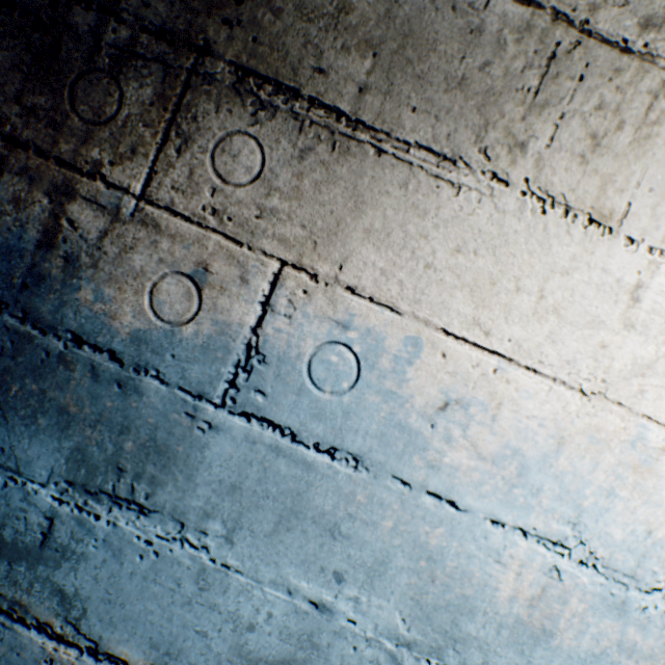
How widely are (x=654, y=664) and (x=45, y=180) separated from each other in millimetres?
1685

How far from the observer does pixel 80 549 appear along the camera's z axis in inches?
29.0

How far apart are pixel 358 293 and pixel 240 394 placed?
336 mm

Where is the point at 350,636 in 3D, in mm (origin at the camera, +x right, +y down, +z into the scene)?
(40, 672, 735)

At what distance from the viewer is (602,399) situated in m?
0.71

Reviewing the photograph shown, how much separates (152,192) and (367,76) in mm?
514

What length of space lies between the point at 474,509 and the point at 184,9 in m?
1.22

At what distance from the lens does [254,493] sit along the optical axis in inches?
28.6

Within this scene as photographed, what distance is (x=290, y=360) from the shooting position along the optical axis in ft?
2.35

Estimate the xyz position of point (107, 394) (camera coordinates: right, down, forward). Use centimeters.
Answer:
(-49, 13, 72)

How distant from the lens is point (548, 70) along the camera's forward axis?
68 centimetres

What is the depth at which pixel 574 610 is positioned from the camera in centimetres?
73

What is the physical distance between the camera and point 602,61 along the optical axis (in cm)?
67

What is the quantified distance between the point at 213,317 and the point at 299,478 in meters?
0.40

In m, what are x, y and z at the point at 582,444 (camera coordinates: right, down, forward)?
(0.54, 0.24, 0.71)

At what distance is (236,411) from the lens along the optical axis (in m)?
0.72

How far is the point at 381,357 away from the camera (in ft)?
2.34

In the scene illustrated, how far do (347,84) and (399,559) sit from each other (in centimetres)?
102
